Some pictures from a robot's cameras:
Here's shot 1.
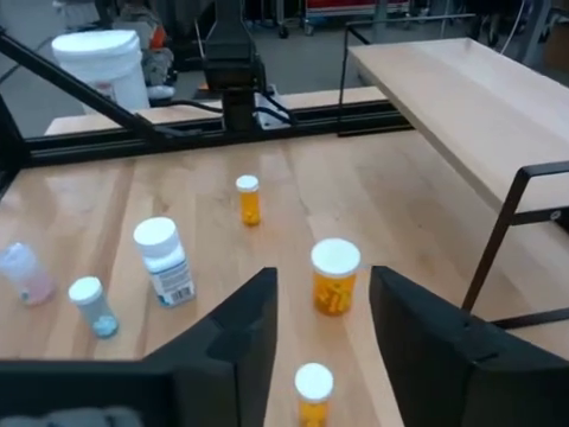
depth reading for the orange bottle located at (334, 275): 33 centimeters
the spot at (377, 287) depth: 10 centimeters
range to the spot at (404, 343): 8 centimeters
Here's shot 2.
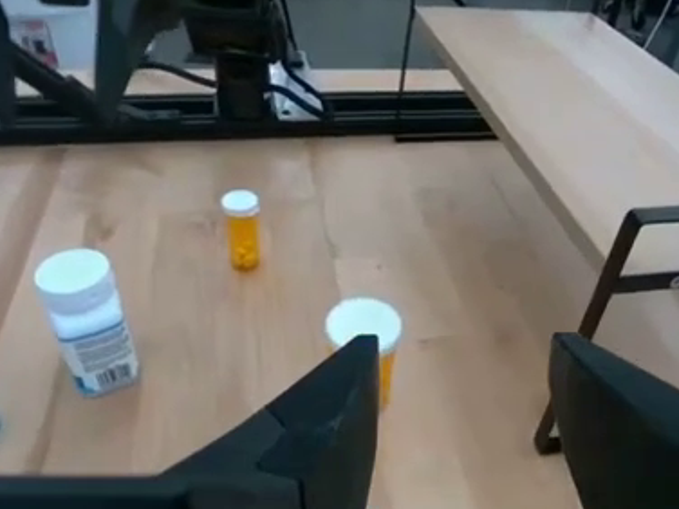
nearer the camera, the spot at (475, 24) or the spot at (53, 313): the spot at (53, 313)
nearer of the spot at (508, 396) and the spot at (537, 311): the spot at (508, 396)
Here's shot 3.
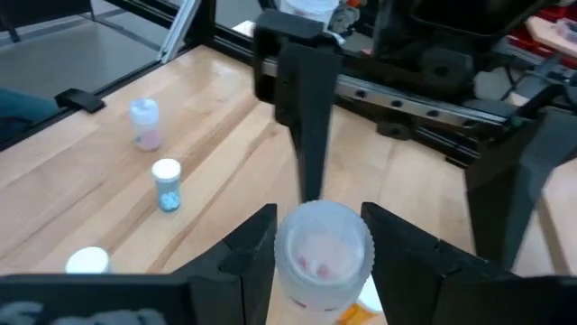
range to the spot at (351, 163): 45 centimeters
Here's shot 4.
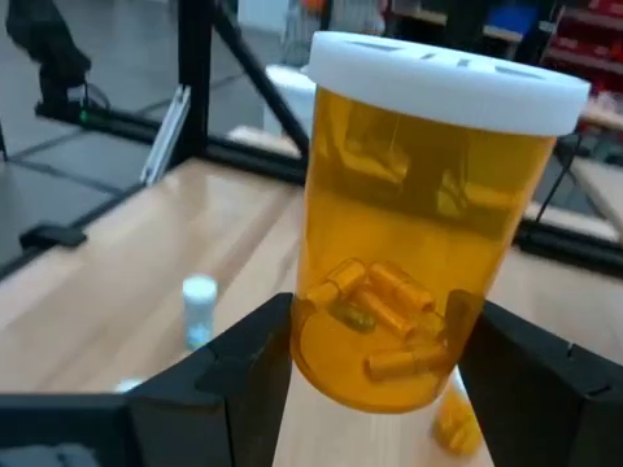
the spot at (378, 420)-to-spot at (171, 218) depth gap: 20 centimeters
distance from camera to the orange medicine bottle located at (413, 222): 7 centimeters
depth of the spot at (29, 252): 43 centimeters
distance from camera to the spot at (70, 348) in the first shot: 35 centimeters
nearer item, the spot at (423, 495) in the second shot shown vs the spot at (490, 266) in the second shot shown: the spot at (423, 495) in the second shot shown
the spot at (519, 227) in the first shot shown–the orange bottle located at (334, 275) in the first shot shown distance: 28 centimeters
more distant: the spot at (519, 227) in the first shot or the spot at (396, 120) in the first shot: the spot at (396, 120) in the first shot
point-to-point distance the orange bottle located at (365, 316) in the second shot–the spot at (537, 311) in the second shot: 17 centimeters
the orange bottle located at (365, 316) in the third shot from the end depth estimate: 35 centimeters
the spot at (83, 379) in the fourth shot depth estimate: 32 centimeters
